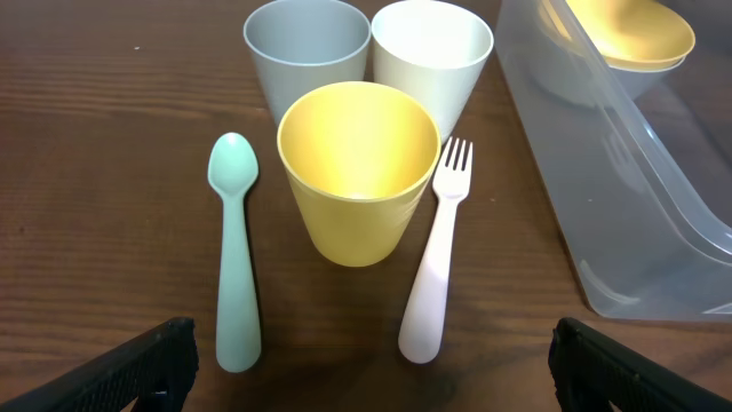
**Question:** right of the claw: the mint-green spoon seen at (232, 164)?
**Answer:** No.

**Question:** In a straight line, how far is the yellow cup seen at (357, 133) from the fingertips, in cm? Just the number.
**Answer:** 13.5

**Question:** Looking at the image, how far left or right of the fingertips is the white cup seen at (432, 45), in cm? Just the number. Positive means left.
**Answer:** -4.6

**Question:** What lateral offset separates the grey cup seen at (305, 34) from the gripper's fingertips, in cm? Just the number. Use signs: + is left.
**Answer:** +4.2

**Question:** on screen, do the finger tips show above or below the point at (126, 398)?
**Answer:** Above.

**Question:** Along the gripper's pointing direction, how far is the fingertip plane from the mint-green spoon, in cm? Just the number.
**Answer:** 16.6

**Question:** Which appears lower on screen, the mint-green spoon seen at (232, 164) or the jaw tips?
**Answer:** The jaw tips.

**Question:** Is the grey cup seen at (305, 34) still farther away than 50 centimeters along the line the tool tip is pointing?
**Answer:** No.

